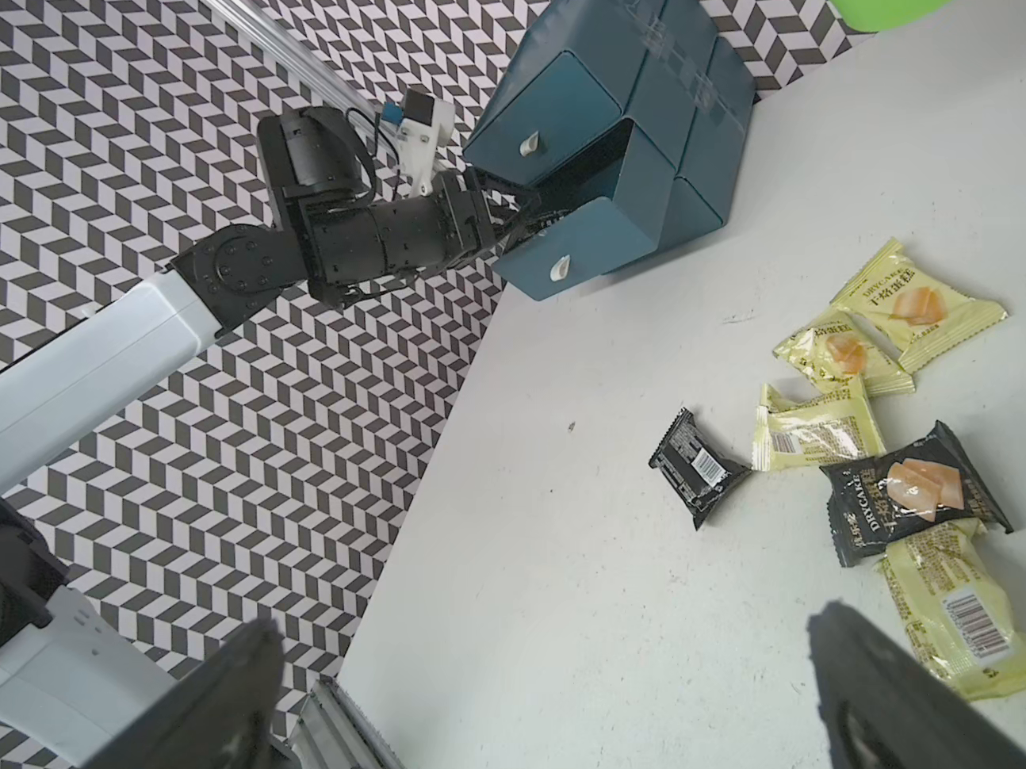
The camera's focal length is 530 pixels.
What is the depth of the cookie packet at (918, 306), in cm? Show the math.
Real span ≈ 6.8 cm
Edges: (870, 262), (958, 343)
Span in the image = √((958 - 870)² + (343 - 262)²) = 120 px
Depth = focal length × real span / span in the image = 530 × 6.8 / 120 = 30.0 cm
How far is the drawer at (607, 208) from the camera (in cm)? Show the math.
Real span ≈ 19.7 cm
Edges: (511, 282), (668, 162)
Span in the image = √((668 - 511)² + (282 - 162)²) = 198 px
Depth = focal length × real span / span in the image = 530 × 19.7 / 198 = 52.7 cm
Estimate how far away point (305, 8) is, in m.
0.766
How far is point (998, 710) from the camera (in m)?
0.215
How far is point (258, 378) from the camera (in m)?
0.777
